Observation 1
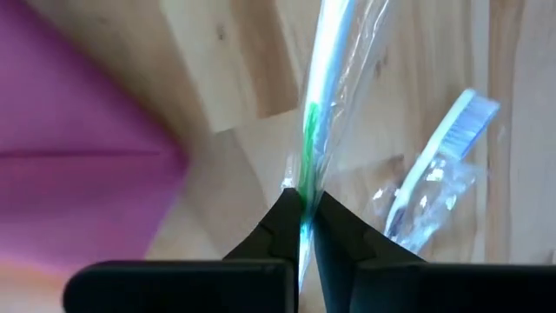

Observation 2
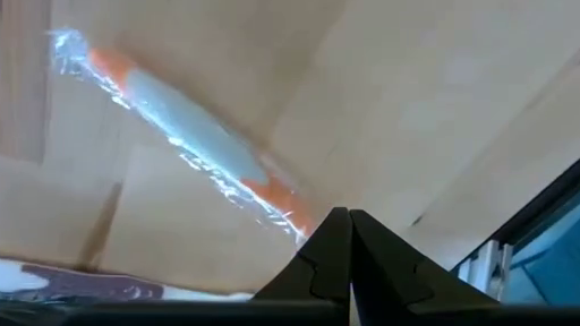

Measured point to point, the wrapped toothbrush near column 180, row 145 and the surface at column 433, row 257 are 0.16 m apart.
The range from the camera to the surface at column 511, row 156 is 0.17 m.
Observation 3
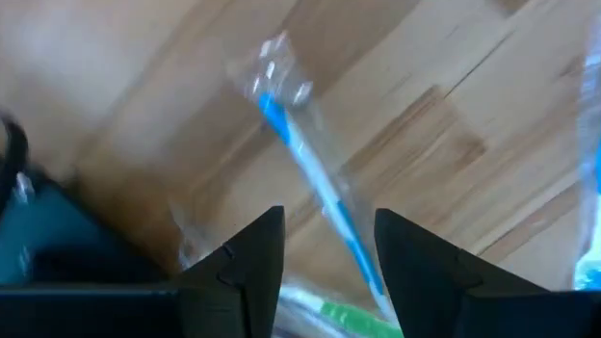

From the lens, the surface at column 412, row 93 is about 0.15 m away.
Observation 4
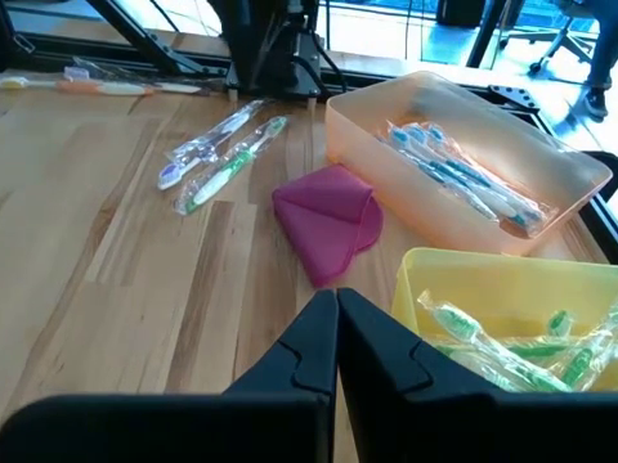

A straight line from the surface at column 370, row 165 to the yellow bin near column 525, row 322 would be 0.21 m long.
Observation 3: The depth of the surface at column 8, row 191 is 0.15 m.
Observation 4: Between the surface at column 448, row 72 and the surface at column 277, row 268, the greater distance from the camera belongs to the surface at column 448, row 72.
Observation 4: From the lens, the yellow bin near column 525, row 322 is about 0.35 m away.
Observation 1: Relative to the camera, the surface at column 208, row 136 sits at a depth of 0.14 m.
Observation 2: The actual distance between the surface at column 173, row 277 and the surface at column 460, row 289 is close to 0.17 m.
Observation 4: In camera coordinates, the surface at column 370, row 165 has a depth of 0.44 m.
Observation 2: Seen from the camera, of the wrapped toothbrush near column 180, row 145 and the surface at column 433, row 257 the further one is the surface at column 433, row 257.
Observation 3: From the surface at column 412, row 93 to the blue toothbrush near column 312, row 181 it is 0.06 m.
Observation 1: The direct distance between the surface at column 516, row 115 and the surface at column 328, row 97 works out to 0.10 m.
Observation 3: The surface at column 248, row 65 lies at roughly 0.15 m from the camera.
